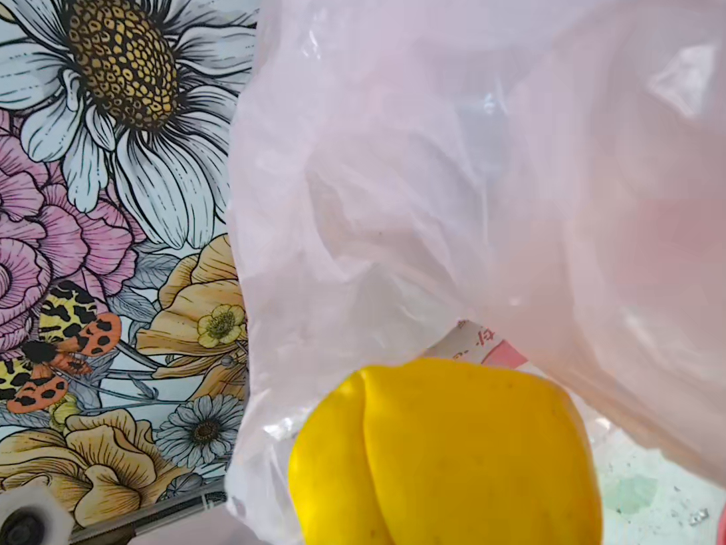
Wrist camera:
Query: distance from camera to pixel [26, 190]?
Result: 476 millimetres.
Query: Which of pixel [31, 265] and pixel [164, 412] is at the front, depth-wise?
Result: Pixel [31, 265].
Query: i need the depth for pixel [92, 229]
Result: 512 millimetres.
